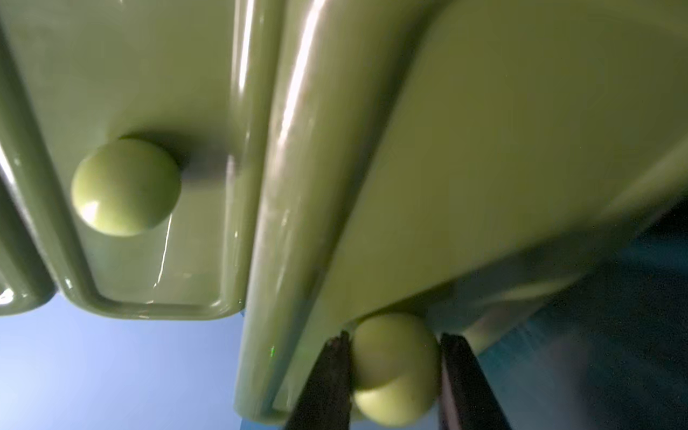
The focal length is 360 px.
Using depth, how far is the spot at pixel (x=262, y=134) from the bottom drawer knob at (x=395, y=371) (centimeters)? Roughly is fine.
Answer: 6
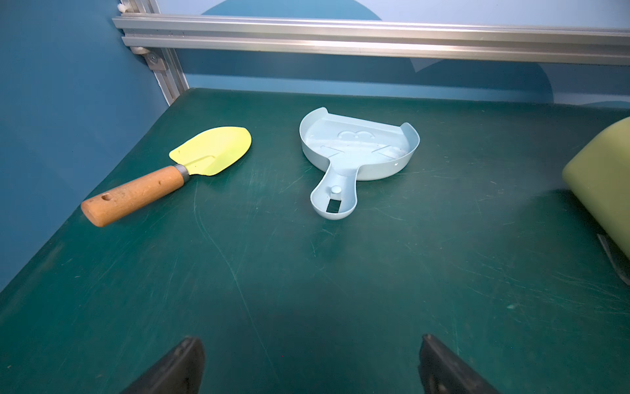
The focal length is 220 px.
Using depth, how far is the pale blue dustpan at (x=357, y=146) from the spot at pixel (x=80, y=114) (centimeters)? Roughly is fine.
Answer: 36
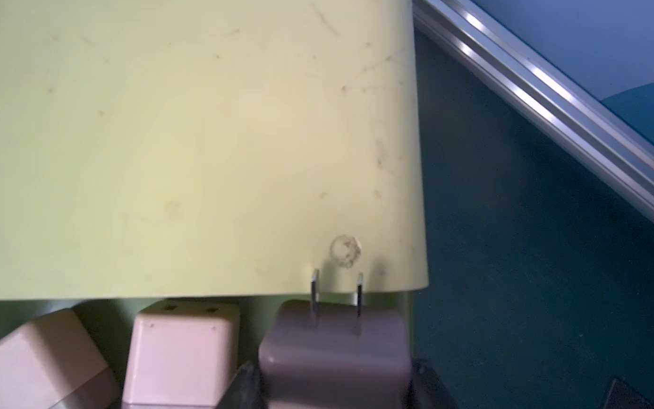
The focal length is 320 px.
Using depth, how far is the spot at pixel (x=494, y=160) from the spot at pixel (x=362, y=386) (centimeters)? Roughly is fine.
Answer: 34
